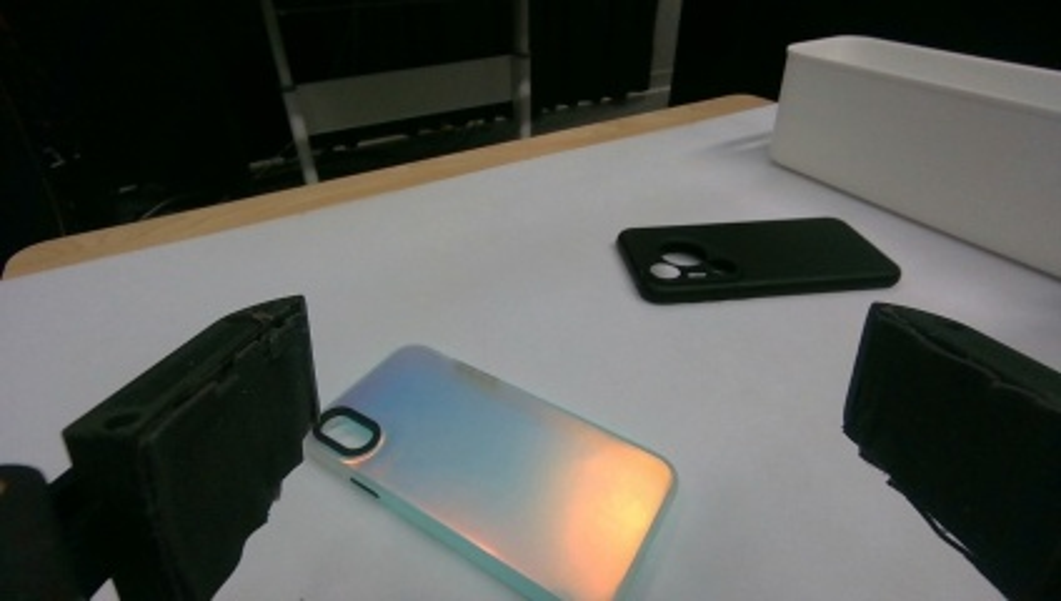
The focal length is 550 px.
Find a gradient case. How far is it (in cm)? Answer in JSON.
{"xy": [536, 492], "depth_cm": 21.4}
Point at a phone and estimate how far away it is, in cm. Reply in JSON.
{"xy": [741, 259], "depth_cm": 33.7}
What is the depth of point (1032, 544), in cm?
6.3
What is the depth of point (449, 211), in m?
0.414
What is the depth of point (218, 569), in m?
0.066
